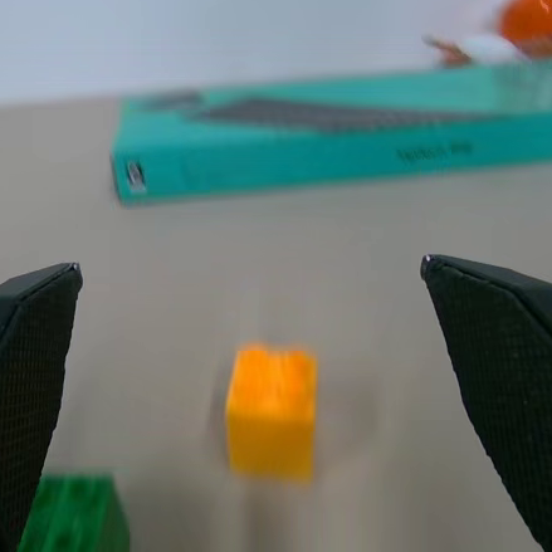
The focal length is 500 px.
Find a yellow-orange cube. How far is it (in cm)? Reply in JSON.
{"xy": [272, 409], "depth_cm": 16.9}
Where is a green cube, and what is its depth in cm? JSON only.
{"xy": [73, 529], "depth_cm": 13.5}
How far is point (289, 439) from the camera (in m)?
0.17
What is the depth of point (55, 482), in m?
0.15
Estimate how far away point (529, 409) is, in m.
0.07
